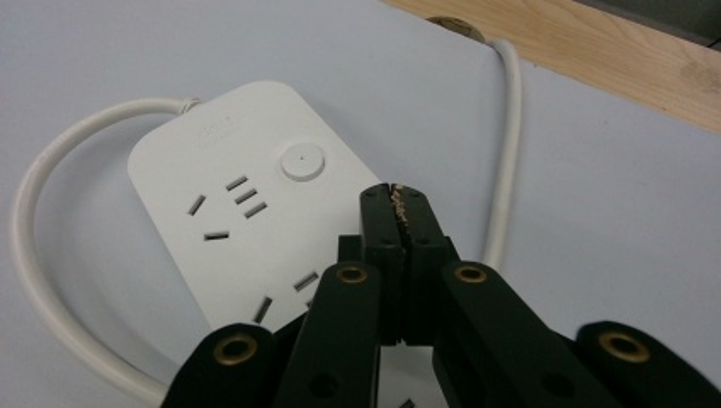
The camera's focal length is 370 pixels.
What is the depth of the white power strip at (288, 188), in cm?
11.7
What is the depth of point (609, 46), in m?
0.237
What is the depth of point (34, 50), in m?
0.192
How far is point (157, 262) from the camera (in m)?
0.143
